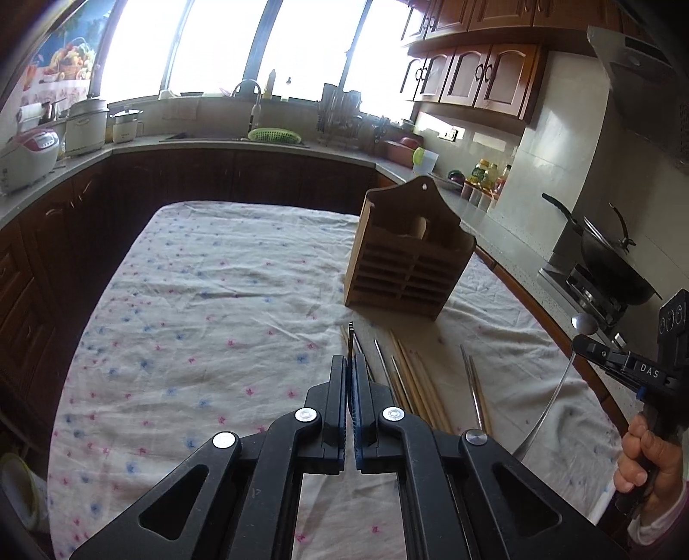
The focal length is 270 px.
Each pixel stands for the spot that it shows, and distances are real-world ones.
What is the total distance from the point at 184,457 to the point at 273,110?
177.4 cm

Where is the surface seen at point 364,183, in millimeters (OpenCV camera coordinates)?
(80, -584, 1309)

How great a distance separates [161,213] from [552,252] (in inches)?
44.13

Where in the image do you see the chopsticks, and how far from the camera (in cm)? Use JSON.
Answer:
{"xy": [414, 379], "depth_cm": 27.5}

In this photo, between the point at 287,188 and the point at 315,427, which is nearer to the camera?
the point at 315,427

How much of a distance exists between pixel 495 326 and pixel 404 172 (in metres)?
1.091

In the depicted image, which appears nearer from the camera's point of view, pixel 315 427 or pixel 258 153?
pixel 315 427

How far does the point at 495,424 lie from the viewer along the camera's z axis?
24.7 cm

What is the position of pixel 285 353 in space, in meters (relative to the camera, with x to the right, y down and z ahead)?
(-0.066, 0.060, 0.265)

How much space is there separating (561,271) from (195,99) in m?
2.079

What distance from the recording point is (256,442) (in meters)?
0.069

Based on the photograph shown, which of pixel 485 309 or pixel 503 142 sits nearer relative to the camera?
pixel 485 309

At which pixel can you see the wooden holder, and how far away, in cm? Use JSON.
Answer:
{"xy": [409, 254], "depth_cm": 31.2}

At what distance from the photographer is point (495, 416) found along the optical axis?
257 mm

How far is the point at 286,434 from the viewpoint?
0.225 feet

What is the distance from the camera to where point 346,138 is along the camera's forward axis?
4.775ft

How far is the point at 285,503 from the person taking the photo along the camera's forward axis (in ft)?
0.150

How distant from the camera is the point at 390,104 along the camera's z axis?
163.7cm

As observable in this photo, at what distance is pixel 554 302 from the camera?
0.450 metres
